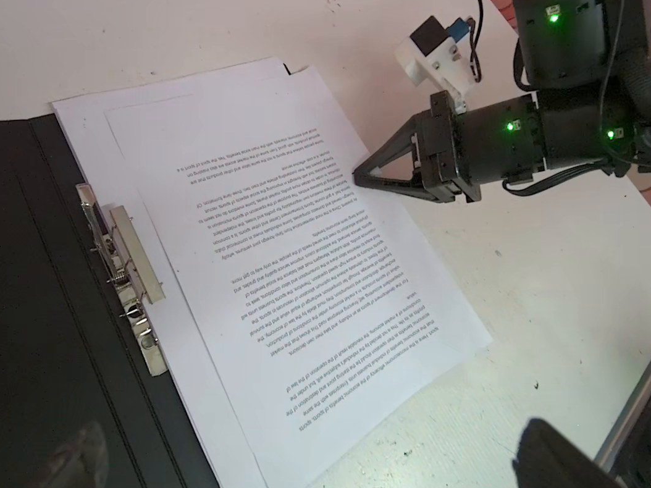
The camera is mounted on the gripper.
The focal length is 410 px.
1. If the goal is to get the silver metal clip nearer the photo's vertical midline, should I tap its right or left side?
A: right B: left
B: left
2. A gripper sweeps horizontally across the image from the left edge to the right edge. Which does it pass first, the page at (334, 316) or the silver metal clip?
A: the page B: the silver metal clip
B: the silver metal clip
